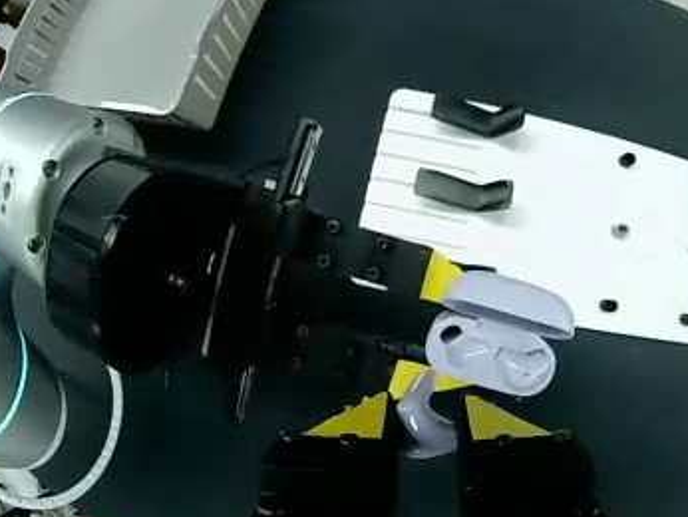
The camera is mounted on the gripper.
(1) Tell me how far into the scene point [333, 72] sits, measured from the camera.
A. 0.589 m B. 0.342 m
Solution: B.
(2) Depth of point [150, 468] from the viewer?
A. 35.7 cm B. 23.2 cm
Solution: A.
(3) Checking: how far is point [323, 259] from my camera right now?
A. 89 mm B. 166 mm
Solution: B.
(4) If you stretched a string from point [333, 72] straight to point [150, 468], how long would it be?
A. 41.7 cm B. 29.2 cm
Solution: A.
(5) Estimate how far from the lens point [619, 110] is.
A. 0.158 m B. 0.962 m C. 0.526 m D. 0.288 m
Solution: D.
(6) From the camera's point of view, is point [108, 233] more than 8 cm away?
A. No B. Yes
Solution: B.
